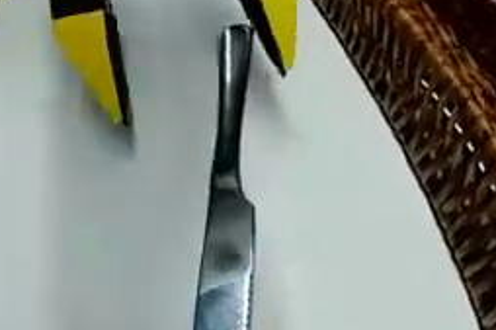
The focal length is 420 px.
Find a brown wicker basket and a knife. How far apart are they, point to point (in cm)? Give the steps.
Brown wicker basket: at (493, 38), depth ≈ 18.7 cm
Knife: at (229, 260), depth ≈ 15.0 cm
Gap across the image ≈ 19.5 cm
Depth gap = 18.7 - 15.0 = 3.7 cm
Straight-line distance = sqrt(gap across the image^2 + depth gap^2) = sqrt(19.5^2 + 3.7^2) = 19.8 cm
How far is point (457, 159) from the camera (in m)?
0.14
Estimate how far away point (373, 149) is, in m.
0.18
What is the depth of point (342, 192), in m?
0.17
